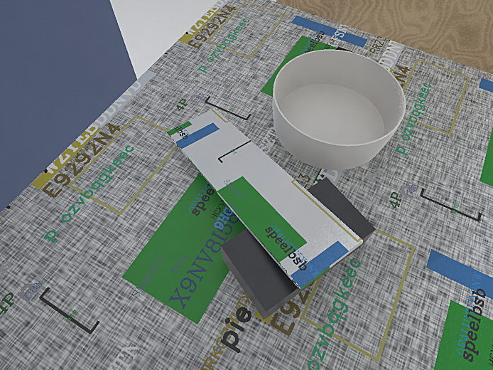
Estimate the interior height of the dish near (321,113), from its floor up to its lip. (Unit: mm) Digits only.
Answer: 46
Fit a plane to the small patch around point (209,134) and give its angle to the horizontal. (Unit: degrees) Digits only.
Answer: 13
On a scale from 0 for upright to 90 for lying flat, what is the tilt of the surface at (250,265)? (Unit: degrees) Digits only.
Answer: 90
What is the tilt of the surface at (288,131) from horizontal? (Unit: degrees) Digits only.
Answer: 87
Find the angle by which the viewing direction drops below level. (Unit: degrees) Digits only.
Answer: 60
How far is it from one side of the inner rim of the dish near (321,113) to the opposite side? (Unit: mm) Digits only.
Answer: 134
